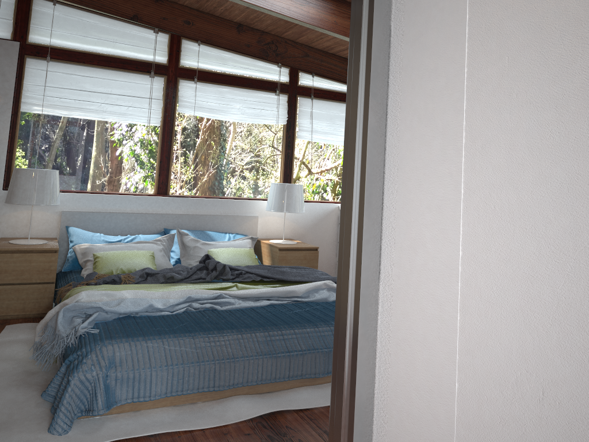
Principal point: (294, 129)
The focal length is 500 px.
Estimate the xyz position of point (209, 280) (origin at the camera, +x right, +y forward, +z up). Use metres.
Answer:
(-0.61, 3.60, -1.08)

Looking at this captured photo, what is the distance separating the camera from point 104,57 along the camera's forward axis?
15.8 feet

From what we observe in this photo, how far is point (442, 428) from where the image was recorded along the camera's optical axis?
0.88 metres

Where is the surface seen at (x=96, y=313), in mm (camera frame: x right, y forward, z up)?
(-1071, 2712, -994)

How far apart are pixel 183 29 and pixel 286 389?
366 centimetres

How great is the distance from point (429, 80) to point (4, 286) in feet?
12.4

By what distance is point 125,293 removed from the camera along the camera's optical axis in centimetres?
306

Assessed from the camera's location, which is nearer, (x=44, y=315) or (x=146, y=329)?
(x=146, y=329)

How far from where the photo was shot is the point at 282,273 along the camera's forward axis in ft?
12.5

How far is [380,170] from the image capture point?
3.59 feet

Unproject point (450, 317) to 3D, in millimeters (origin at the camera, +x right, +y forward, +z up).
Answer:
(276, 891, -333)

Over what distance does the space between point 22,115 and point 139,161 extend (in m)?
1.09

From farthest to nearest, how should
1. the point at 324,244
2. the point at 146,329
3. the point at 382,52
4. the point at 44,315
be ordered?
the point at 324,244 → the point at 44,315 → the point at 146,329 → the point at 382,52

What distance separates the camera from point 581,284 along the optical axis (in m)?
0.69

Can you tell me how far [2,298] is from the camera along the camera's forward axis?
3.66m

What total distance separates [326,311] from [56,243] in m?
2.30

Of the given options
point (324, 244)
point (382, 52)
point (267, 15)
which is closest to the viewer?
point (382, 52)

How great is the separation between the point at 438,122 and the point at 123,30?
4.47 m

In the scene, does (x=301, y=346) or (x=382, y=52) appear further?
(x=301, y=346)

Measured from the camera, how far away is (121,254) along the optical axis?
392cm

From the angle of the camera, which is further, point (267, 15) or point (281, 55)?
point (281, 55)

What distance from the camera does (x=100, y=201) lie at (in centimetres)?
459

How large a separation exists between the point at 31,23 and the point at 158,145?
5.19 feet
